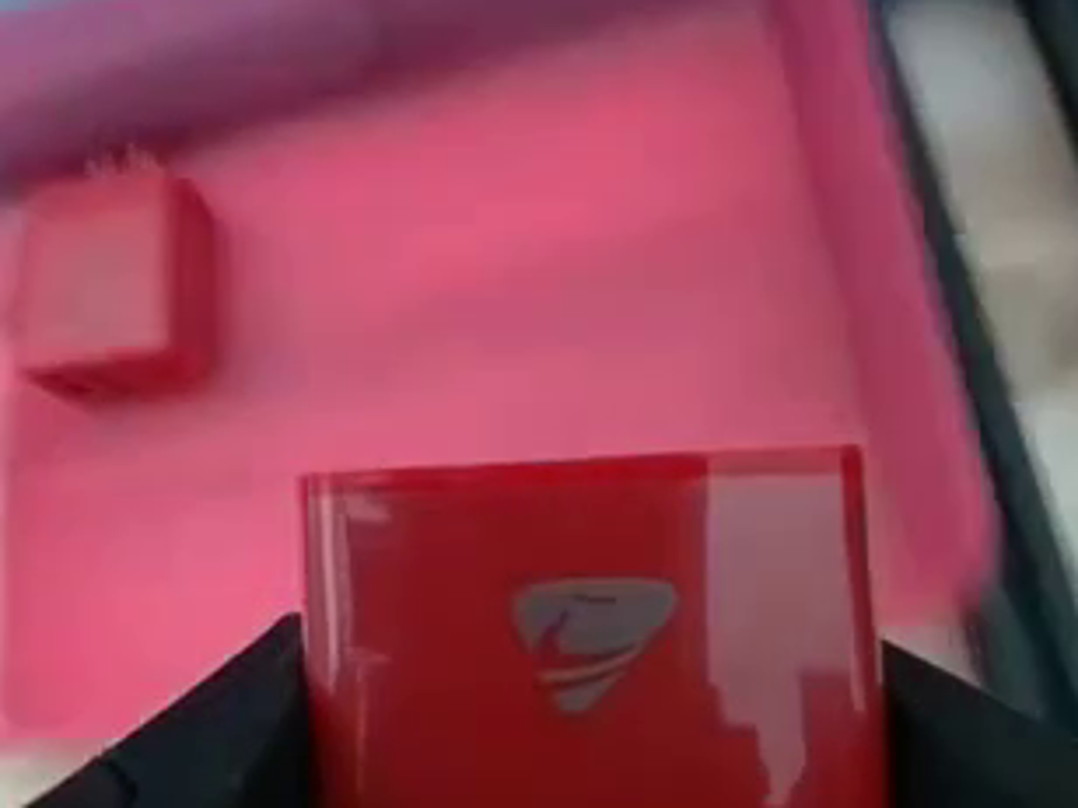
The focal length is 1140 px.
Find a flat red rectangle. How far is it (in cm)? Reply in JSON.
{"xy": [589, 743], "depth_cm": 8.5}
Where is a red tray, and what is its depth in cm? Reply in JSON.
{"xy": [404, 159], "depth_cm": 32.6}
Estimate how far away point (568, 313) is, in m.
0.301
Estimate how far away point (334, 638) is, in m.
0.087
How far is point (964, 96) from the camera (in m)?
0.292
